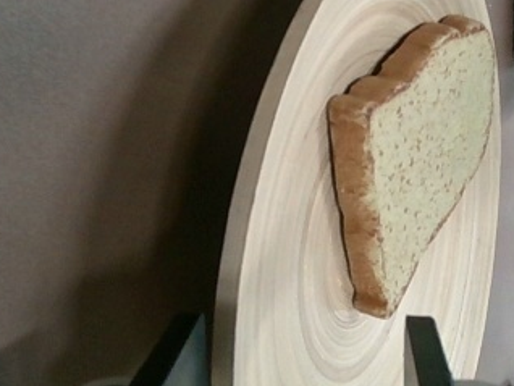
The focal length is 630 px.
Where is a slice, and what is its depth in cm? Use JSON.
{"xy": [411, 123], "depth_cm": 28.5}
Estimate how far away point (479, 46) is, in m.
0.331
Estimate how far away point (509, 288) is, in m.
0.750
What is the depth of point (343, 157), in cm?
25.7
